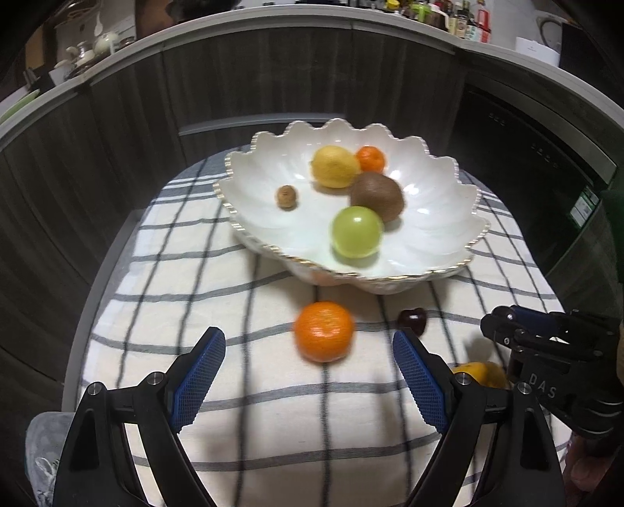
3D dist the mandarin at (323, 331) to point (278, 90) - 0.757 m.
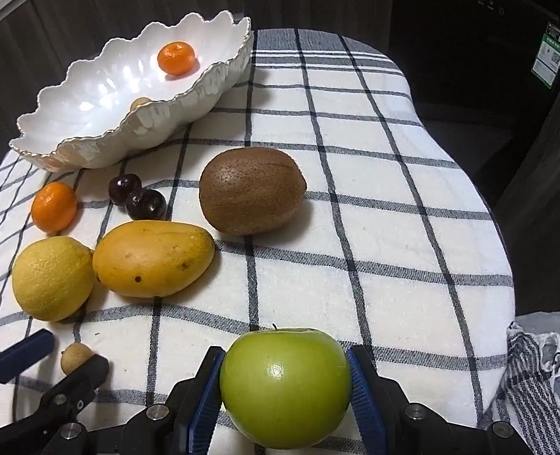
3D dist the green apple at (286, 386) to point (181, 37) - 0.437 m.
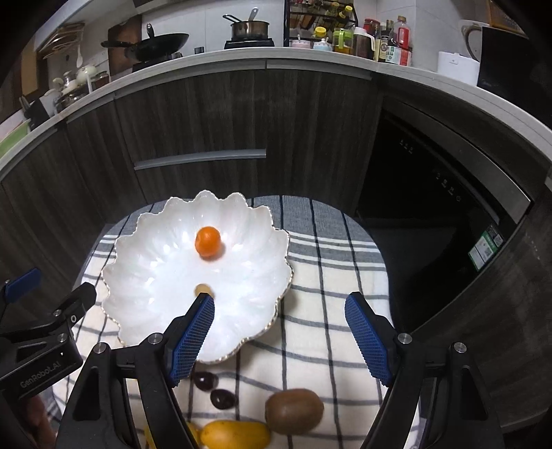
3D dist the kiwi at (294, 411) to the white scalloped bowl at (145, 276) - 0.297 m.
